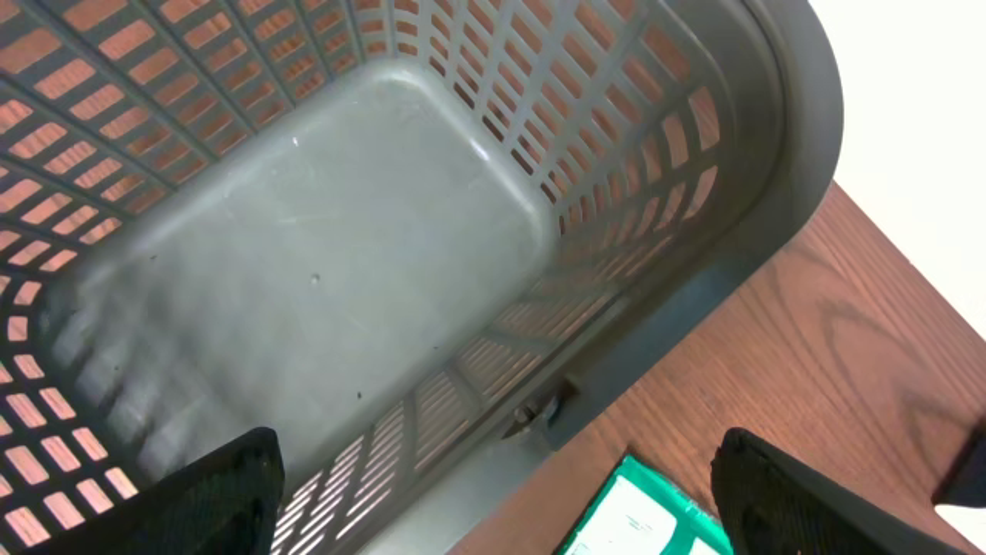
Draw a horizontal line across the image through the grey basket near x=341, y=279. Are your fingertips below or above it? below
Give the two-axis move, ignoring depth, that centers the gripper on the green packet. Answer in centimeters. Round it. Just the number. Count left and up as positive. [-12, -28]
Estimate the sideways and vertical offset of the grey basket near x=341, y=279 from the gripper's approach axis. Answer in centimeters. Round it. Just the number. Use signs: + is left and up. [13, -11]
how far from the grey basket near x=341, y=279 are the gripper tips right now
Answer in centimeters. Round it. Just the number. 34
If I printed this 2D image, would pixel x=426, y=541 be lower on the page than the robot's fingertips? yes
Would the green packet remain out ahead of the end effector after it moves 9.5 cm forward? yes
